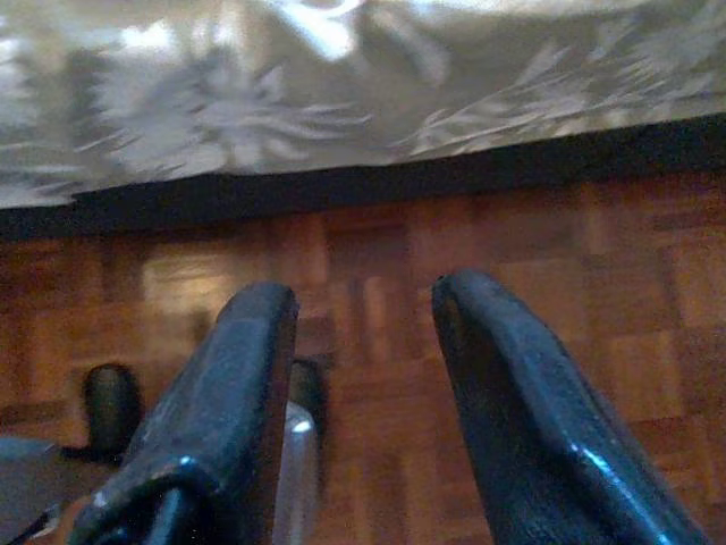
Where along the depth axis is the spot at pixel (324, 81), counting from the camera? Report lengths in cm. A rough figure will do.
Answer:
37 cm
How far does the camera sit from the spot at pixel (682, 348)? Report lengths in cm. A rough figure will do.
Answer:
76 cm
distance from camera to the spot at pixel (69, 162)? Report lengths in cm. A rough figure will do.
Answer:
43 cm
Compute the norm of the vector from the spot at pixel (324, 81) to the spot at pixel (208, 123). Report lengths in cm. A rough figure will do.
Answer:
12 cm
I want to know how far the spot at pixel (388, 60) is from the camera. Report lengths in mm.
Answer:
357 mm
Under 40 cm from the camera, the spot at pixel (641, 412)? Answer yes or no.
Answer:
No
